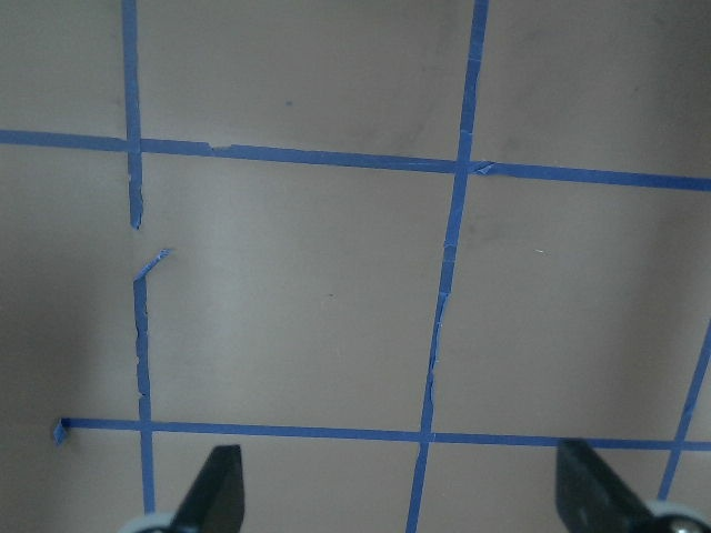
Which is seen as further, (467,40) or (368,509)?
(368,509)

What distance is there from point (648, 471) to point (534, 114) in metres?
0.353

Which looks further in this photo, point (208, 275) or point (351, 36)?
point (208, 275)

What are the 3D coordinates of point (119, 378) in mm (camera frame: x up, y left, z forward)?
(-92, 199, 433)

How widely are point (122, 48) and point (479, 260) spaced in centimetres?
30.5

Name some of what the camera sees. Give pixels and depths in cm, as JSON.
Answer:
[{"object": "blue tape grid", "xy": [446, 289], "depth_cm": 42.1}]

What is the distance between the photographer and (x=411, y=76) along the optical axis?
14.60 inches

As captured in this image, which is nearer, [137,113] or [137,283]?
[137,113]

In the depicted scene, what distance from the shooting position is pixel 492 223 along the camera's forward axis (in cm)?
40.6

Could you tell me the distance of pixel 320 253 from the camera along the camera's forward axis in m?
0.408

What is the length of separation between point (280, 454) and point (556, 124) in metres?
0.358

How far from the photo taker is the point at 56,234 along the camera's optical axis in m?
0.395

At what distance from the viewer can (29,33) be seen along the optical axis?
1.156 feet

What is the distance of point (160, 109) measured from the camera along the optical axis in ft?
1.216

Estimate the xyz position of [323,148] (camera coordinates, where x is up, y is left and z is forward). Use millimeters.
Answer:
(89, 24, 383)

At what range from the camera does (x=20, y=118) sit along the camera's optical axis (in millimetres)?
368

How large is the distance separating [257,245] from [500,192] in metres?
0.193

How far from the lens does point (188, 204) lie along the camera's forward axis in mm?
392
